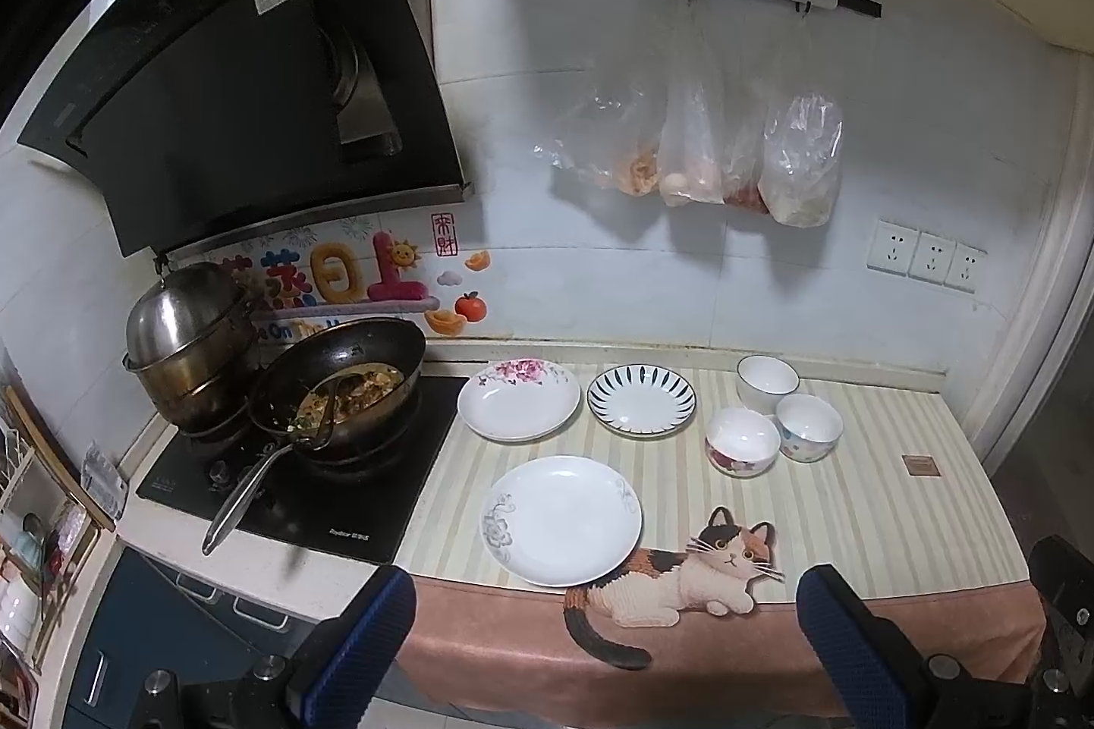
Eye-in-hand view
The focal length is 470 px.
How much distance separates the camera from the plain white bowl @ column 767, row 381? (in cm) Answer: Roughly 82.0 centimeters.
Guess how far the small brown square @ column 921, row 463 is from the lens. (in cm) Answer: 72.6 centimeters or so.
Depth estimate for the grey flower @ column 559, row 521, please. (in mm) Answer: Maybe 649 millimeters.
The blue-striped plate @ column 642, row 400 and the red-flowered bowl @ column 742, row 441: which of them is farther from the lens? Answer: That's the blue-striped plate.
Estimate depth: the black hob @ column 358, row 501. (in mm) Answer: Looks like 662 millimeters.
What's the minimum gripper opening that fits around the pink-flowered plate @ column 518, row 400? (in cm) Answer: 22.4 centimeters
